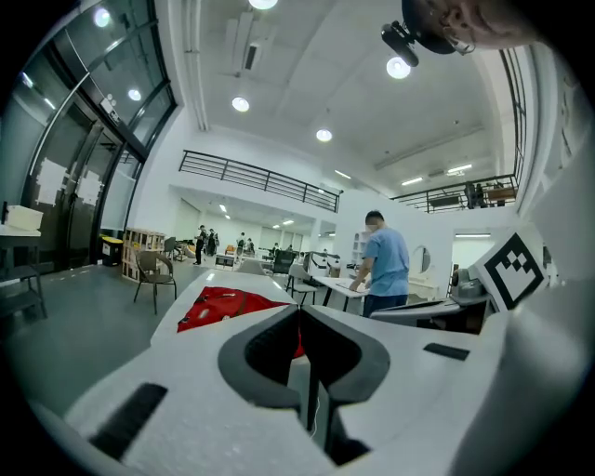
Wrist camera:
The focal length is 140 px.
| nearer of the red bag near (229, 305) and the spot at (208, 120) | red bag near (229, 305) |
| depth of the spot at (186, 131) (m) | 3.13 |
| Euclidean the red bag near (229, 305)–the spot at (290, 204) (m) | 4.77 |
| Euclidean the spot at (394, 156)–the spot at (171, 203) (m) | 9.11 |
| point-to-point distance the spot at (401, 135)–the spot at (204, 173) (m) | 7.31 |
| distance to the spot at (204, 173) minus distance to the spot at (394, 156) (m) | -1.07 |
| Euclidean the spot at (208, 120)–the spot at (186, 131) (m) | 0.96 |
